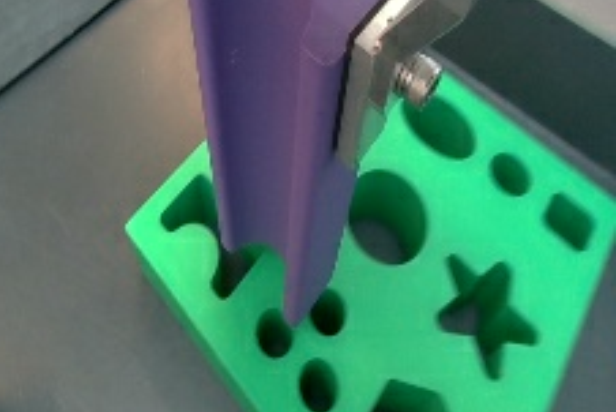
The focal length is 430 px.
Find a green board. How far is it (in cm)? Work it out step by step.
Pixel: (472, 260)
Edge pixels: (244, 404), (571, 167)
Apparent size = sqrt((571 - 244)**2 + (404 - 167)**2) = 404 px
Real size ~ 23.7 cm
Depth = focal length * real size / apparent size = 430 * 23.7 / 404 = 25.2 cm
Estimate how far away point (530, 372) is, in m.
0.220
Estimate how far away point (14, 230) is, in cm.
31.5
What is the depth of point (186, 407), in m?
0.261
